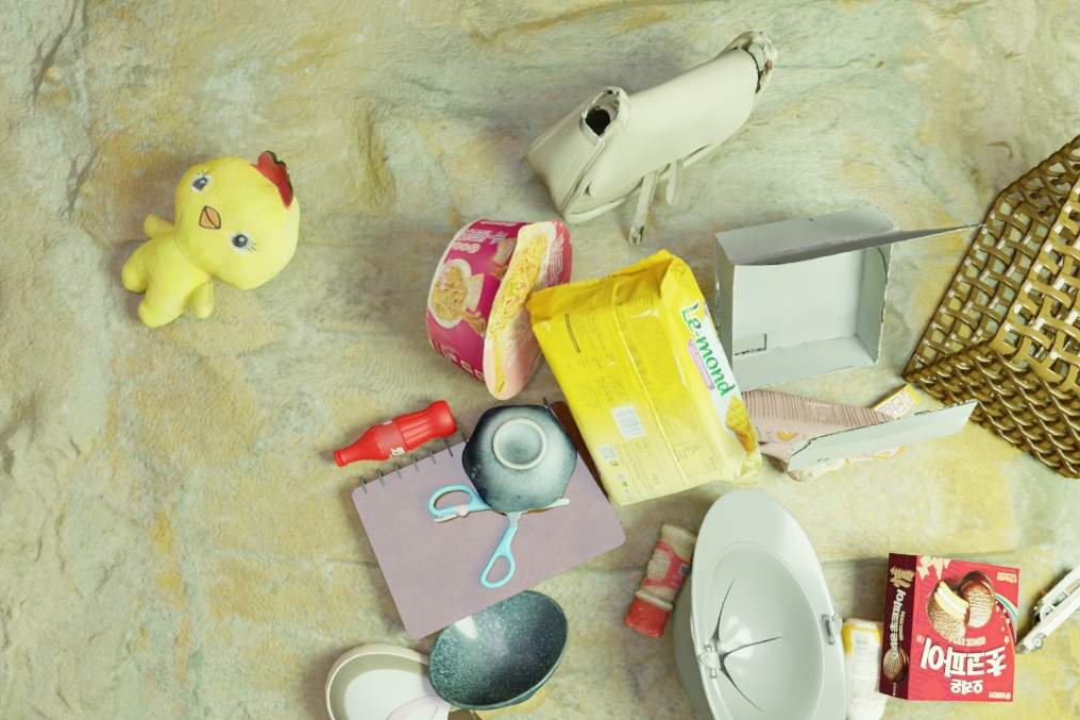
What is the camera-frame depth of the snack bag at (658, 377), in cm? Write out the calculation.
Edge pixels: (603, 276), (686, 490)
True size parallel to the image plane ≈ 21.2 cm
Apparent size = √((686 − 603)² + (490 − 276)²) = 230 px
Focal length ≈ 980 px
Distance = focal length × true size / apparent size = 980 × 21.2 / 230 = 90.3 cm
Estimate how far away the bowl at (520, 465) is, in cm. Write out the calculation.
Edge pixels: (461, 457), (577, 457)
True size parallel to the image plane ≈ 11.0 cm
Apparent size = 577 − 461 = 116 px
Distance = focal length × true size / apparent size = 980 × 11.0 / 116 = 92.9 cm
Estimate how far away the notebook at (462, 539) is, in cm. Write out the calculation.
Edge pixels: (379, 565), (588, 468)
True size parallel to the image plane ≈ 22.6 cm
Apparent size = √((588 − 379)² + (565 − 468)²) = 230 px
Distance = focal length × true size / apparent size = 980 × 22.6 / 230 = 96.3 cm
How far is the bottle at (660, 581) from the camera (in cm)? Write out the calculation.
Edge pixels: (683, 528), (641, 632)
True size parallel to the image plane ≈ 11.1 cm
Apparent size = √((683 − 641)² + (632 − 528)²) = 112 px
Distance = focal length × true size / apparent size = 980 × 11.1 / 112 = 97.1 cm
